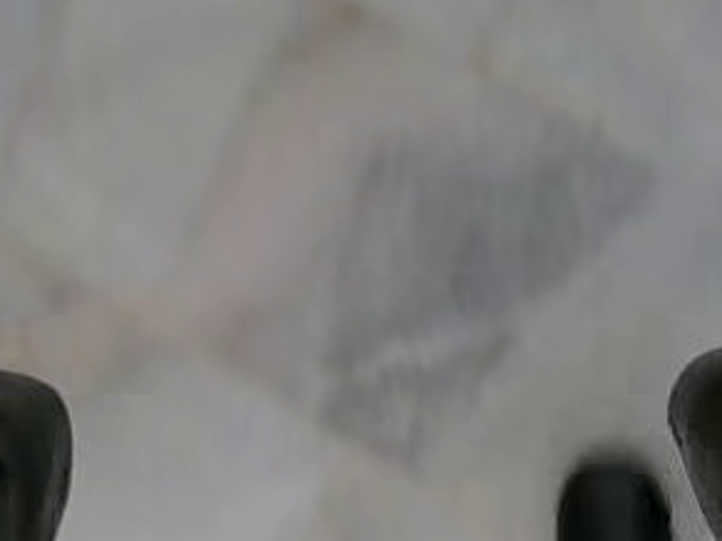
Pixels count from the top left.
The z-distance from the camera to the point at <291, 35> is 26 in.
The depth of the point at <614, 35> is 25 in.
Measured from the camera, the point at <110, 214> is 27 in away.
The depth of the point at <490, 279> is 25 in.
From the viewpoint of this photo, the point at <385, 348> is 26 in away.
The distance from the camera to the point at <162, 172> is 26 in.
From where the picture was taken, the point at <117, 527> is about 26 in away.
